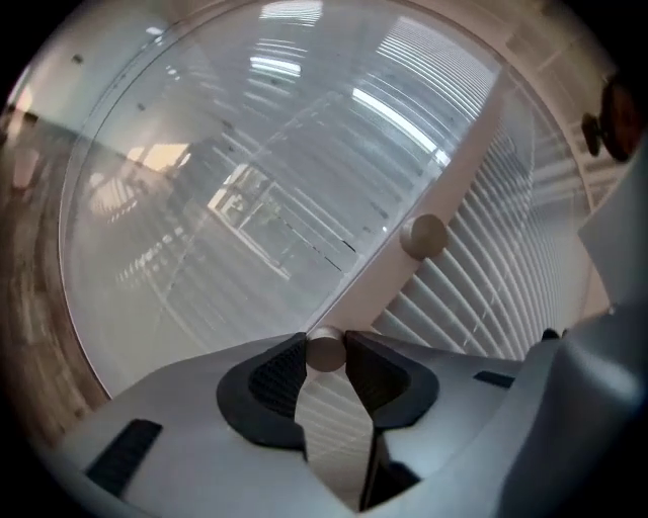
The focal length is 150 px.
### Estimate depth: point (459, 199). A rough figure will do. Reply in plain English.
Close to 11 cm.

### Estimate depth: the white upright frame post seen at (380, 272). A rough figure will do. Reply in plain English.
Close to 10 cm.

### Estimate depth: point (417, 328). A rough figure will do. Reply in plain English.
Close to 13 cm.

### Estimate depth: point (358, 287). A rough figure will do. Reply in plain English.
Close to 10 cm.

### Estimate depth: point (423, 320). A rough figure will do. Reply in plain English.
Close to 13 cm.

